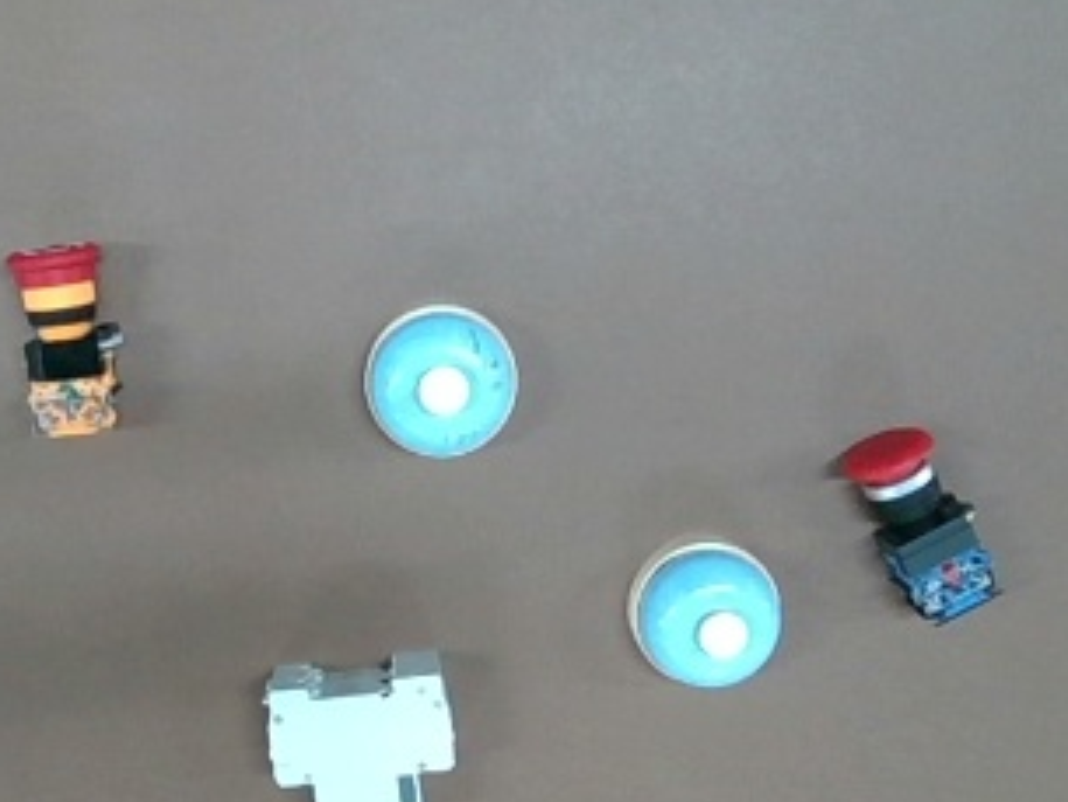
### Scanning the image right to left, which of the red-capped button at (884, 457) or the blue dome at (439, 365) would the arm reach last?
the blue dome

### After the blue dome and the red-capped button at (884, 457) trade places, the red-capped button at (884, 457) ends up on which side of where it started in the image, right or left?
left

